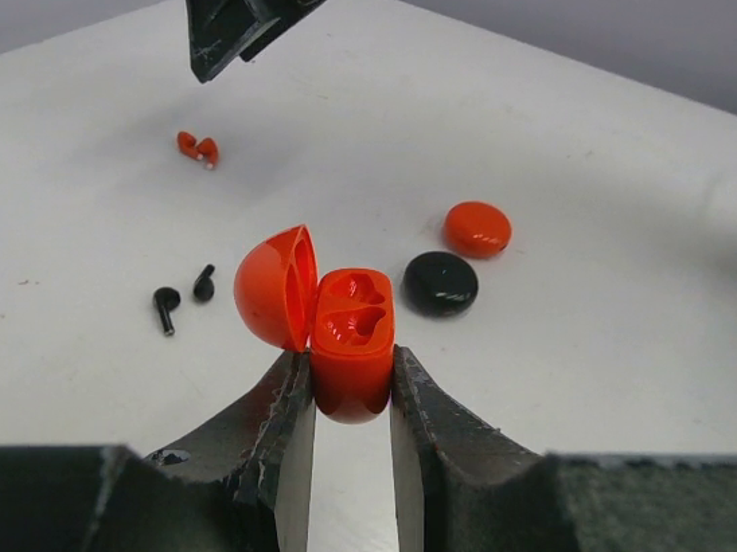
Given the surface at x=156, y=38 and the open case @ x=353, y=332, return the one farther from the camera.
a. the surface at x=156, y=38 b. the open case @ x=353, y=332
a. the surface at x=156, y=38
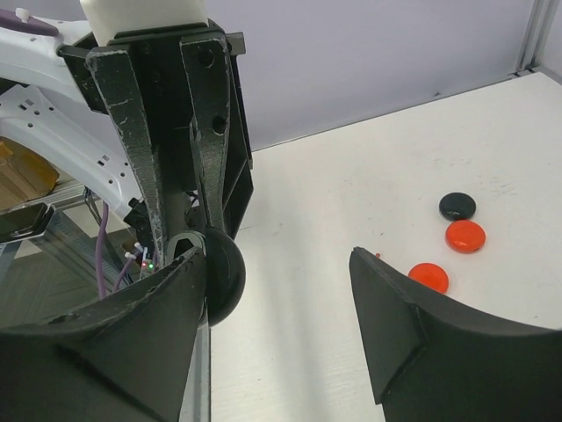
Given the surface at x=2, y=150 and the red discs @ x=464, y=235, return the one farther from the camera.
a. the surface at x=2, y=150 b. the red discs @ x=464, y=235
a. the surface at x=2, y=150
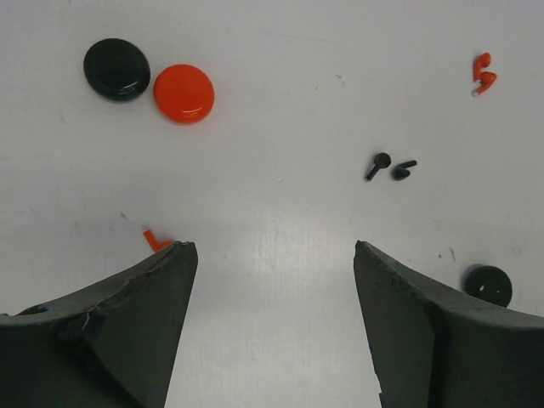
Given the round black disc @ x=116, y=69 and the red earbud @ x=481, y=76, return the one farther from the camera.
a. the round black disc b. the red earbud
b. the red earbud
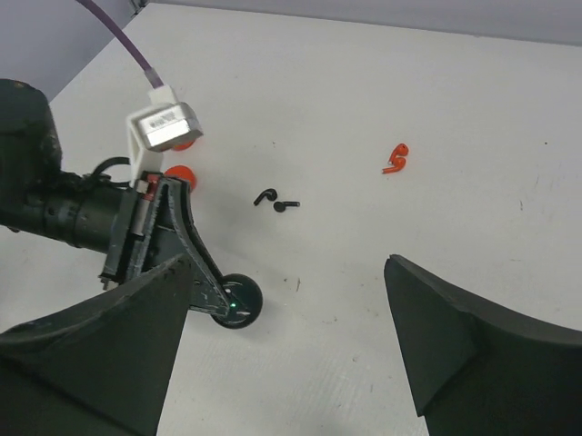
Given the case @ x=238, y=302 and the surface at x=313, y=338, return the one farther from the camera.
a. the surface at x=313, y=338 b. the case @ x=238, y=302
a. the surface at x=313, y=338
